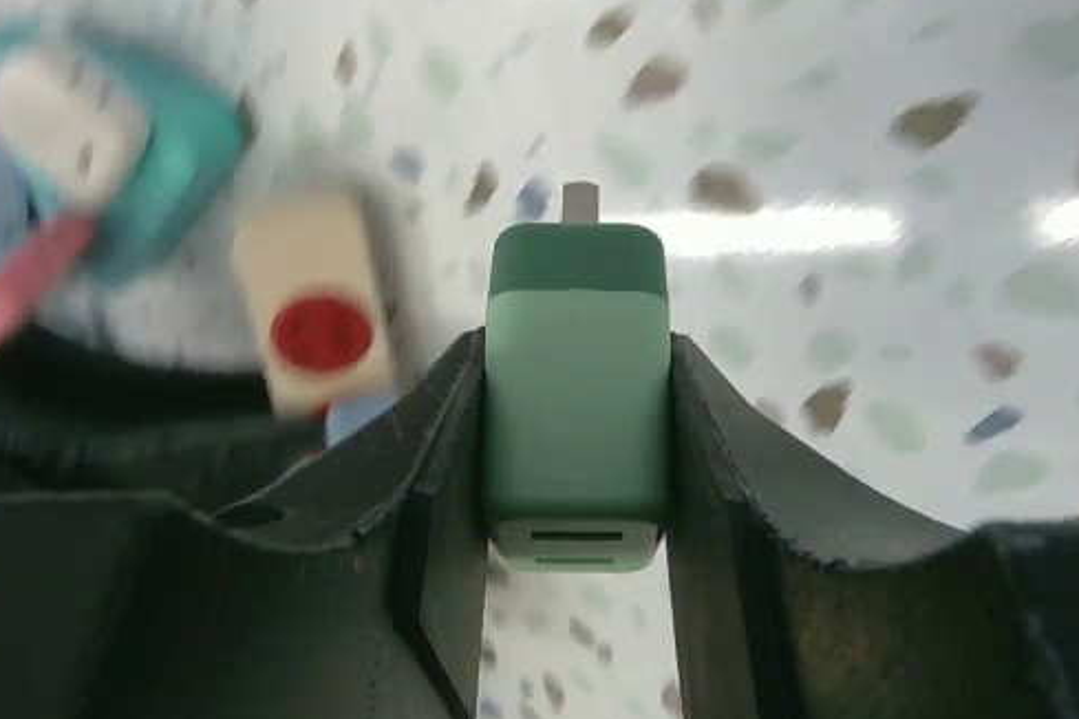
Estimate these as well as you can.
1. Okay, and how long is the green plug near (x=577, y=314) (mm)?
Around 59 mm
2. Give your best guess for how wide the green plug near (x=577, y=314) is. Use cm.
Around 2.5 cm
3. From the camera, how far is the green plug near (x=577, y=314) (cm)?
Around 12.2 cm
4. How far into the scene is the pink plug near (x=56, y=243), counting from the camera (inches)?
Around 15.3 in
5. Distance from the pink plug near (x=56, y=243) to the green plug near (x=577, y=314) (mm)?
Around 357 mm
